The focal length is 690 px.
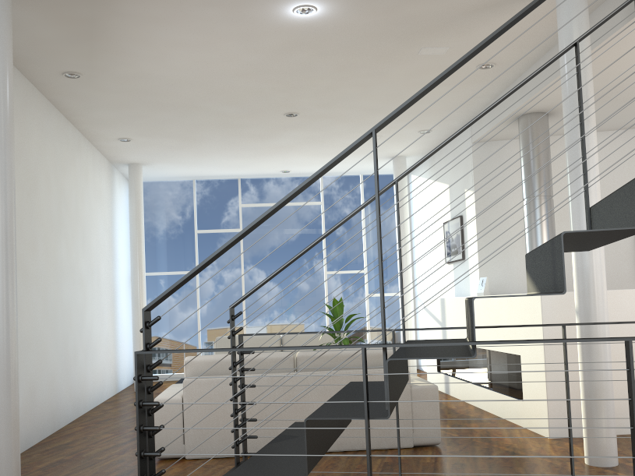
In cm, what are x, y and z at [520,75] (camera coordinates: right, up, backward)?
(145, 116, -505)

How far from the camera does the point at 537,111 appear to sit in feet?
17.2

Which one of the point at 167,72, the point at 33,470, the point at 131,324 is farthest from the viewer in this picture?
the point at 131,324

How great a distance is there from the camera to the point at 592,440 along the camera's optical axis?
10.9ft

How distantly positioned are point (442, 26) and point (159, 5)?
162 cm

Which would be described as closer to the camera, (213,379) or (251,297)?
(213,379)

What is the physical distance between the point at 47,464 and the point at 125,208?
459 centimetres

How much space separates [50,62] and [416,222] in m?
4.96

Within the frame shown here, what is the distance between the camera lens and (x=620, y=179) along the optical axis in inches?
234

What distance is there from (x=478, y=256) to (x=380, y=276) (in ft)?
14.1

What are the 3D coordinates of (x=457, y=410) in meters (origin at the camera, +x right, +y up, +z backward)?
(1.04, -1.28, -5.11)

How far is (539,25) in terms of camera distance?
414cm

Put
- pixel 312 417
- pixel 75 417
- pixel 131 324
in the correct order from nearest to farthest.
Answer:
pixel 312 417 → pixel 75 417 → pixel 131 324

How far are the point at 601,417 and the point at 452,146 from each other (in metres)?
3.87

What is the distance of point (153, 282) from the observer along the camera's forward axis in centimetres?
823

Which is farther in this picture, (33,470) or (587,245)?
(33,470)

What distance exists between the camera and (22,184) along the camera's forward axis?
14.3 feet

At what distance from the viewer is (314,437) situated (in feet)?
6.88

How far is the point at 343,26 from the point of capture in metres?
4.00

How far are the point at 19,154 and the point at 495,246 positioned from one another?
3.90 meters

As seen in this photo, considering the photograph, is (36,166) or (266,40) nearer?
(266,40)

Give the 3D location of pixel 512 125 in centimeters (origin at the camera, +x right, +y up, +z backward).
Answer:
(156, 90, -563)

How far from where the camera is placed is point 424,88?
2007 millimetres
